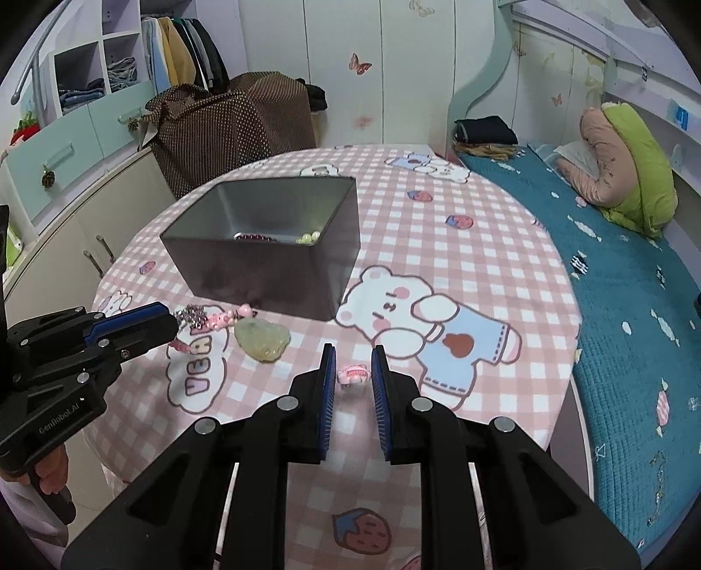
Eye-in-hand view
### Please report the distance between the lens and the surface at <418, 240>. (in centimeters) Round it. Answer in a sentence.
From the viewpoint of this photo, the surface at <418, 240> is 25 centimeters away.

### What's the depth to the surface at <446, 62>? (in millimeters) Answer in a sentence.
Relative to the camera, the surface at <446, 62> sits at a depth of 1003 millimeters.

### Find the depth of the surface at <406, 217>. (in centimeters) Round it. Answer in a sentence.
The surface at <406, 217> has a depth from the camera of 28 centimeters.

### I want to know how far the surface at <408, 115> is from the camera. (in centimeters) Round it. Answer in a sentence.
Relative to the camera, the surface at <408, 115> sits at a depth of 128 centimeters.

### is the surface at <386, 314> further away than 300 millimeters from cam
no

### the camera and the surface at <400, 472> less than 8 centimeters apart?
no

